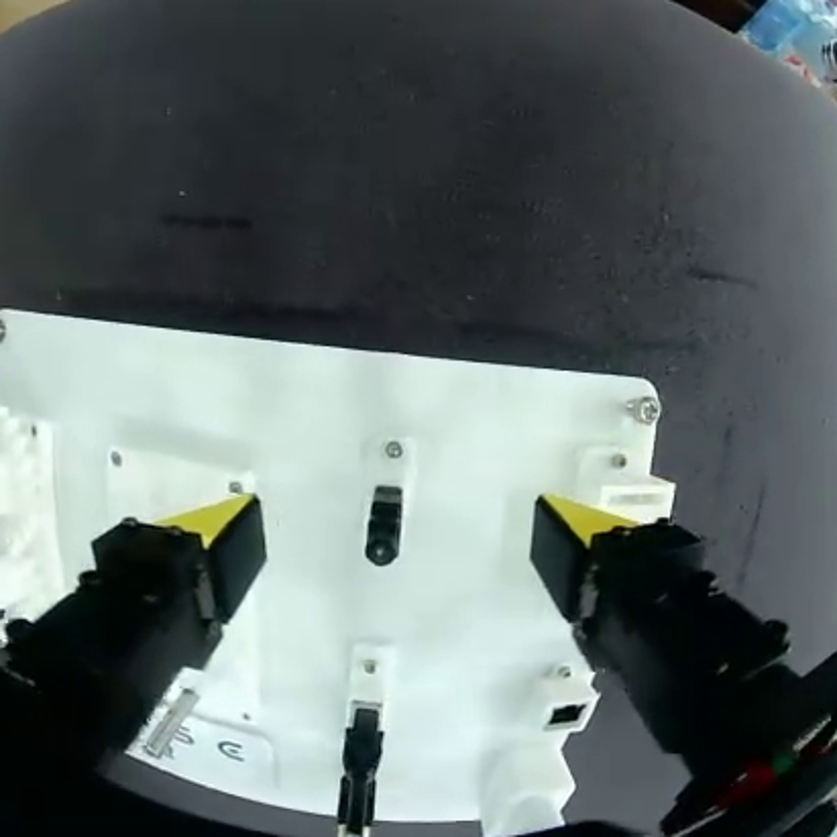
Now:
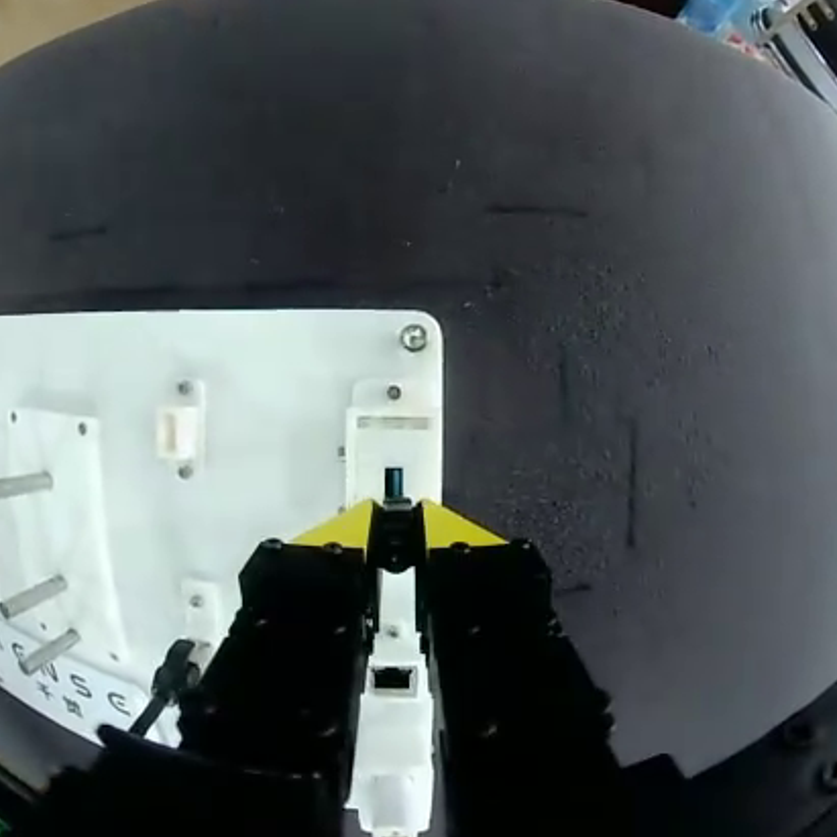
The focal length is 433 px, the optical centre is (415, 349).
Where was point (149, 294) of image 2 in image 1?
[323, 322]
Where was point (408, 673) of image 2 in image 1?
[581, 708]
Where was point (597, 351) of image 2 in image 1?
[752, 417]
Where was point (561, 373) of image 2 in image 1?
[726, 437]
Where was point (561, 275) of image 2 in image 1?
[736, 346]
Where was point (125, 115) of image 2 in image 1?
[263, 80]
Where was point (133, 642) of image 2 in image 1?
[268, 701]
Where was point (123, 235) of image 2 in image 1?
[277, 239]
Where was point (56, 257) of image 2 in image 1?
[168, 253]
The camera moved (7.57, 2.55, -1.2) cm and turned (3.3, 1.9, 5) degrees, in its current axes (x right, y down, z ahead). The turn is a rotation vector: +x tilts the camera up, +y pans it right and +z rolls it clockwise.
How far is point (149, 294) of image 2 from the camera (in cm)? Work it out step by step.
Same point in image 1: (323, 322)
Lens distortion: too large to triangulate
Depth by eye ≈ 15.6 cm
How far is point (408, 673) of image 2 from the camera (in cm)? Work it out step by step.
Same point in image 1: (581, 708)
Lens distortion: too large to triangulate
Depth by eye ≈ 11.9 cm
